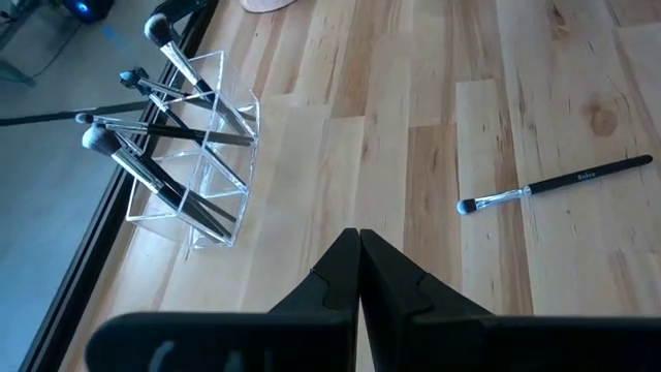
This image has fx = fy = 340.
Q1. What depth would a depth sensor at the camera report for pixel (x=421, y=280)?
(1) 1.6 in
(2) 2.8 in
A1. (2)

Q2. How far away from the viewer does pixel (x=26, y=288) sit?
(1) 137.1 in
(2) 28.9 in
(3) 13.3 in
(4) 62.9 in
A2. (4)

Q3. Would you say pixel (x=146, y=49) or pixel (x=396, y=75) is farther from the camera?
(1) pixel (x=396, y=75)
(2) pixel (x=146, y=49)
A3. (2)

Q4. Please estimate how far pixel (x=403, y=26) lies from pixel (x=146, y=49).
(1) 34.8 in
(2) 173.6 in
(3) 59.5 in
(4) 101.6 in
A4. (4)

